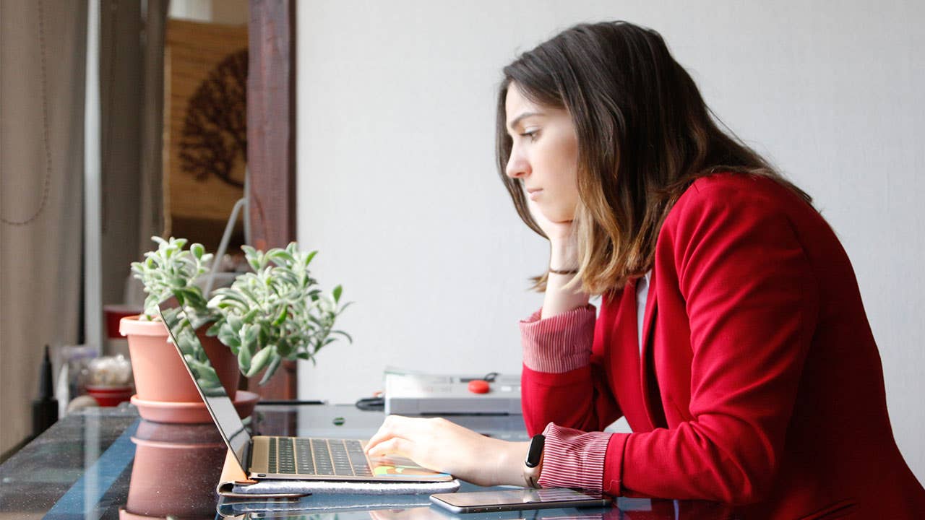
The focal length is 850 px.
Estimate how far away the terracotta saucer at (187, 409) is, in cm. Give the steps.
Edges: (130, 403), (259, 398)
Actual span across the view ≈ 18.7 cm
Apparent span = √((259 − 130)² + (403 − 398)²) = 129 px
Distance = focal length × actual span / apparent span = 850 × 18.7 / 129 = 123.2 cm
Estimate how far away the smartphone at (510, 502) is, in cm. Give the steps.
Edges: (433, 503), (605, 495)
Actual span across the view ≈ 15.3 cm
Apparent span = √((605 − 433)² + (503 − 495)²) = 172 px
Distance = focal length × actual span / apparent span = 850 × 15.3 / 172 = 75.6 cm
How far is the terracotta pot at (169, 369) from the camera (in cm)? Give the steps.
Edges: (129, 359), (235, 360)
Actual span across the view ≈ 15.4 cm
Apparent span = √((235 − 129)² + (360 − 359)²) = 106 px
Distance = focal length × actual span / apparent span = 850 × 15.4 / 106 = 123.5 cm
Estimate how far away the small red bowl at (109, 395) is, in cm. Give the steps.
Edges: (85, 393), (133, 392)
Actual span across the view ≈ 13.5 cm
Apparent span = √((133 − 85)² + (393 − 392)²) = 48 px
Distance = focal length × actual span / apparent span = 850 × 13.5 / 48 = 239.1 cm
